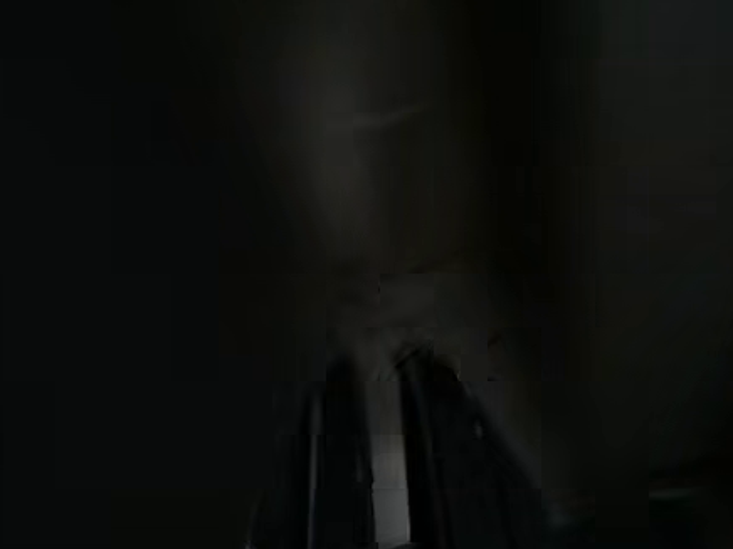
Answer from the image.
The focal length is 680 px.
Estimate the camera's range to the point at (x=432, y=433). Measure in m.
0.084 meters
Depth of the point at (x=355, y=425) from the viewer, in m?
0.088 meters
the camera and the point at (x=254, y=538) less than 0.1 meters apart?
Yes
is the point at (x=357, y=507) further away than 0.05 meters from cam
Yes
